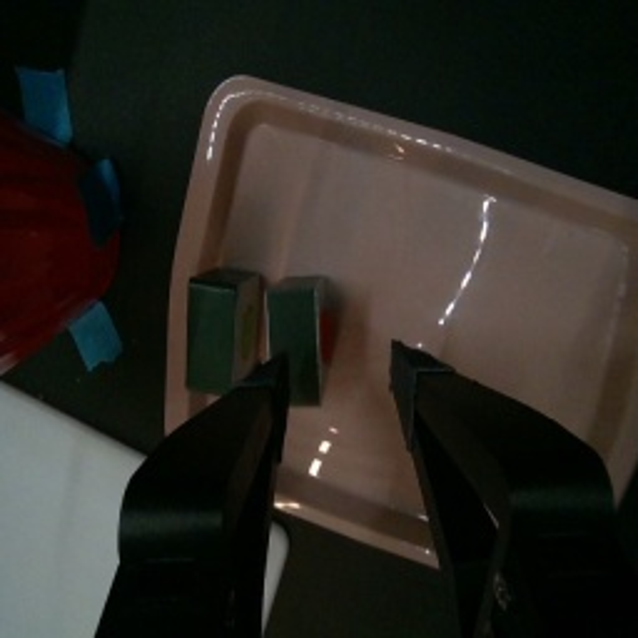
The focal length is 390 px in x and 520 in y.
Q: Depth estimate for the glossy pink tray near column 497, row 228, please. In cm, please. Number only.
A: 18
Q: Depth estimate for the spot at pixel column 133, row 108, please. In cm, please. Number only.
A: 19
Q: Depth estimate for the spot at pixel column 103, row 113, please. In cm, please. Number only.
A: 19
Q: Depth estimate for the spot at pixel column 479, row 38, please. In cm, please. Number only.
A: 17
Q: Depth estimate for the spot at pixel column 292, row 449, please. In cm, please. Number only.
A: 20
Q: Depth estimate for the spot at pixel column 38, row 342, please. In cm, please. Number only.
A: 16
Q: what is distance of the spot at pixel column 71, row 38 to the camera
In cm, please. Number only.
A: 19
Q: What's the distance from my viewpoint to the spot at pixel column 352, row 215, in cm? Number only.
A: 18
